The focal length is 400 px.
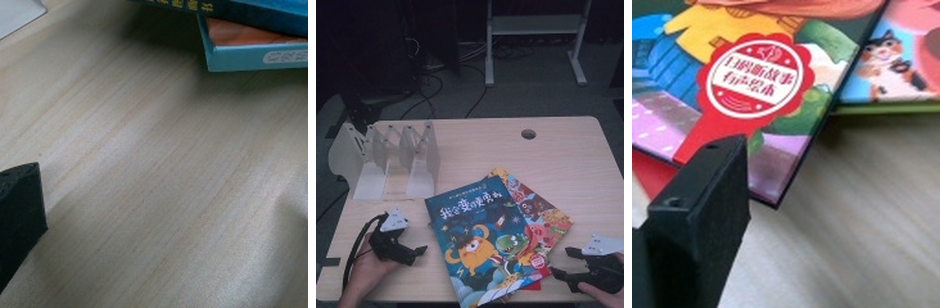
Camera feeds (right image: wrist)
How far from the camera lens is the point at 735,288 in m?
0.13

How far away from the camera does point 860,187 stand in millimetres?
140

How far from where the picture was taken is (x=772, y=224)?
0.14 meters

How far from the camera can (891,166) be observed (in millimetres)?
142

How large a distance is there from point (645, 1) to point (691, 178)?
0.11 meters

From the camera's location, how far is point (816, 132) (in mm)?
114

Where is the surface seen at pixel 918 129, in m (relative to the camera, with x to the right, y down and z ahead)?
(0.050, -0.009, 0.146)

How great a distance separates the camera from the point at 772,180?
0.10 metres

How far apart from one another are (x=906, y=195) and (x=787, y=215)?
1.65 inches

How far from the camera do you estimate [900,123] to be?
14.9cm

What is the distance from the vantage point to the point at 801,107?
0.401 feet

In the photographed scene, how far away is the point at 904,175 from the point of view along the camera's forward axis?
139mm

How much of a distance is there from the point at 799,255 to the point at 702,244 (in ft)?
0.23

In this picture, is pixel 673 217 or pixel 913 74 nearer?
pixel 673 217

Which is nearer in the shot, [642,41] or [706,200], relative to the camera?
[706,200]

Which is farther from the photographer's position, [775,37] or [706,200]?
[775,37]

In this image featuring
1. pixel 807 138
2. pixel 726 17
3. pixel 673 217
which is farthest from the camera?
pixel 726 17

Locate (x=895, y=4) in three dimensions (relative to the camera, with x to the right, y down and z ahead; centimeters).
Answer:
(3.9, -5.4, 13.8)

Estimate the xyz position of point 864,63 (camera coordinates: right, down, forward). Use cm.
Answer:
(2.6, -3.0, 12.8)

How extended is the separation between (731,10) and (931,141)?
8.8cm

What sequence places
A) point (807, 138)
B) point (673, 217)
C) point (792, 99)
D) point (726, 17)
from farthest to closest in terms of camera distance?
point (726, 17) > point (792, 99) > point (807, 138) > point (673, 217)

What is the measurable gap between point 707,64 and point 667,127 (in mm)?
29

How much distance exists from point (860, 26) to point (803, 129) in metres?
0.05
